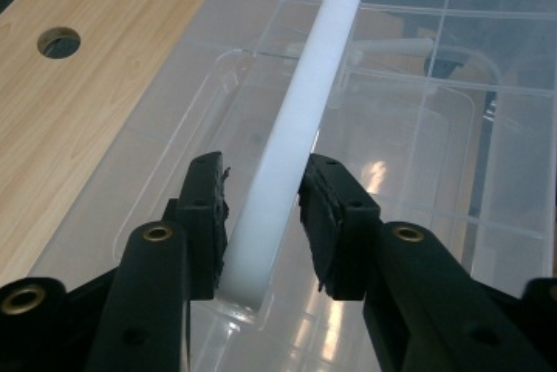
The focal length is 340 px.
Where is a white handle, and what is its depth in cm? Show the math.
Pixel: (291, 132)
Edges: (268, 143), (309, 156)
Apparent size = sqrt((309 - 268)**2 + (156 - 143)**2) = 43 px
Real size ~ 1.3 cm
Distance = focal length * real size / apparent size = 340 * 1.3 / 43 = 10.3 cm
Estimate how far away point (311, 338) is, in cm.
30.9
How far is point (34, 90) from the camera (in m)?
0.373
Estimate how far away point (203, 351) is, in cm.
29.6
